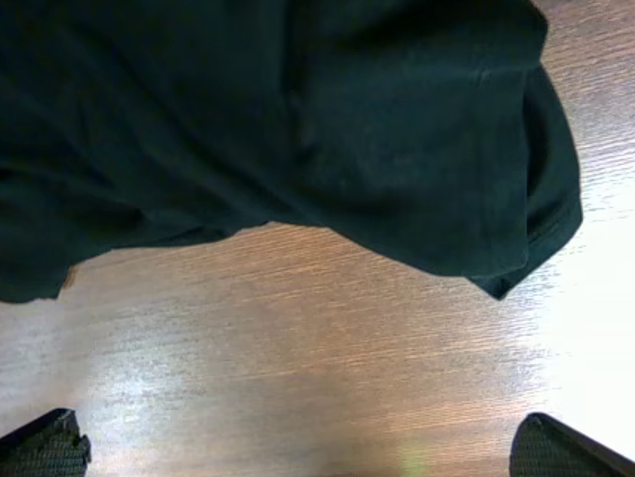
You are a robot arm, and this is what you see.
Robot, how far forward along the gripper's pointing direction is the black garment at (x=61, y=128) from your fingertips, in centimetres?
21.2

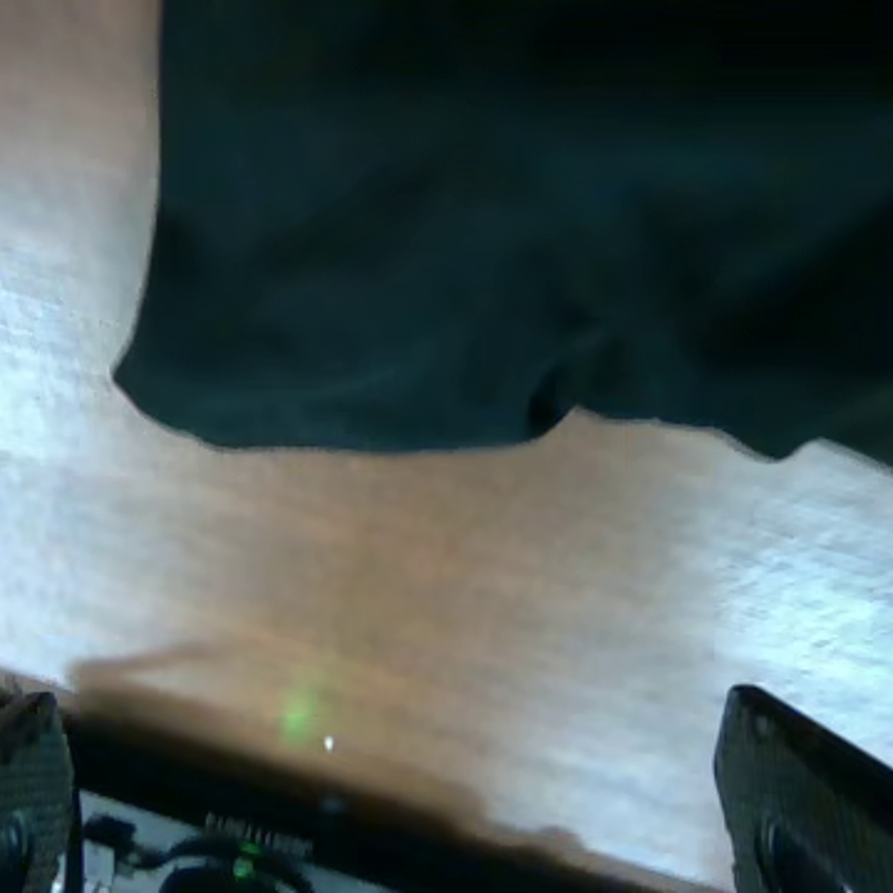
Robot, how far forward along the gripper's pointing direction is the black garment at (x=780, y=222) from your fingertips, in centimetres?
7.9

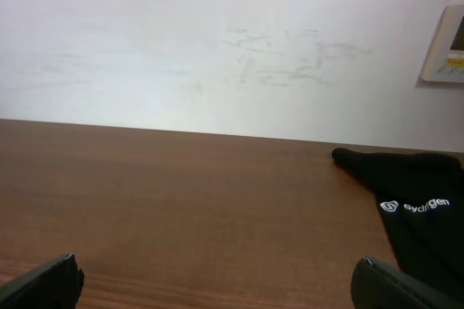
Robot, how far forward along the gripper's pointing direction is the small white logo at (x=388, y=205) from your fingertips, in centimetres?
27.9

